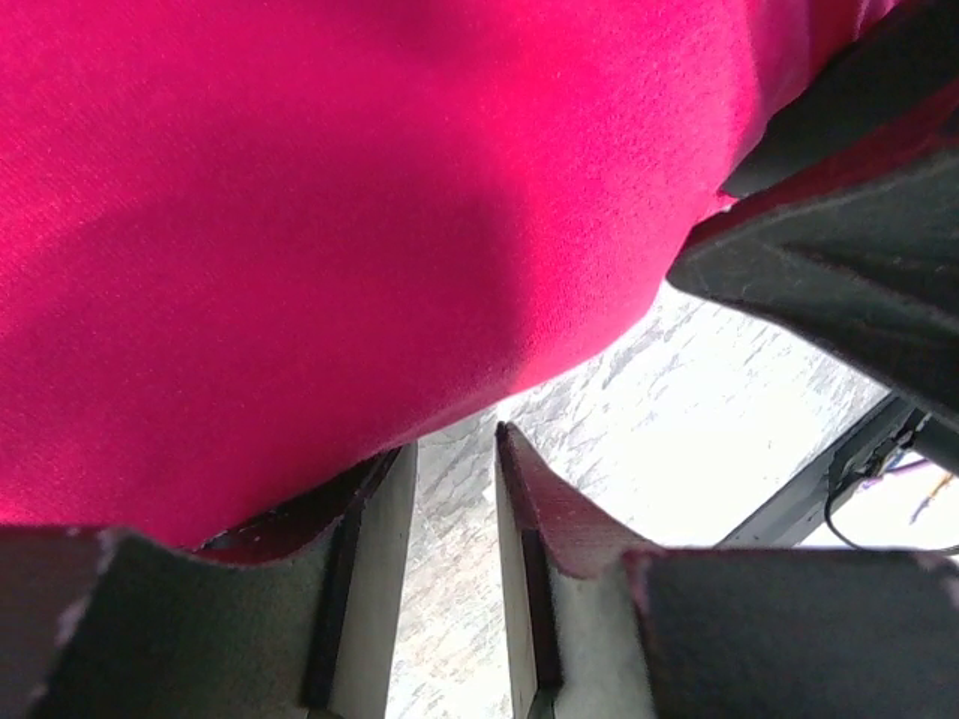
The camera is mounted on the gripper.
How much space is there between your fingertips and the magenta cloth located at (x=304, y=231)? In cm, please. 8.1
